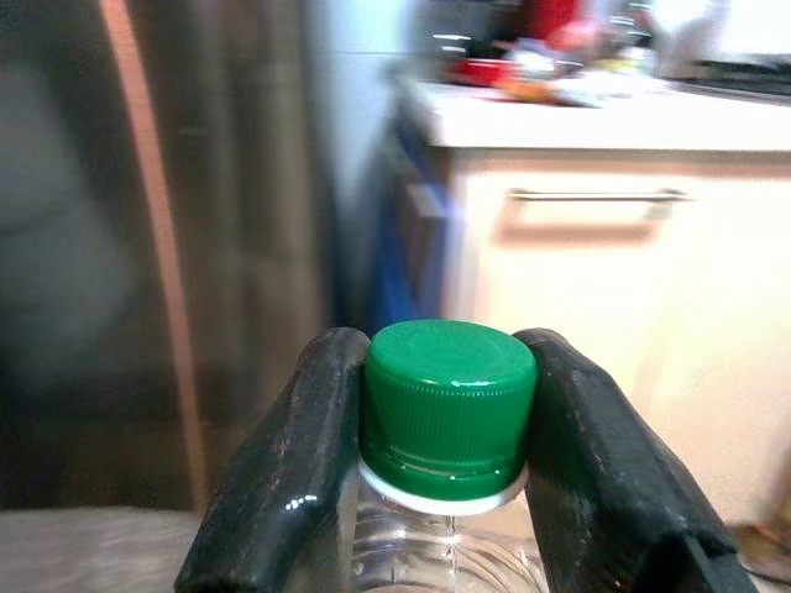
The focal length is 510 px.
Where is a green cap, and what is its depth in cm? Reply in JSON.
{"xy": [449, 383], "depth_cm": 7.3}
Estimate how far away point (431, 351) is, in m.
0.08
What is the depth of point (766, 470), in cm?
89.3
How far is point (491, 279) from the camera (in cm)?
62.8
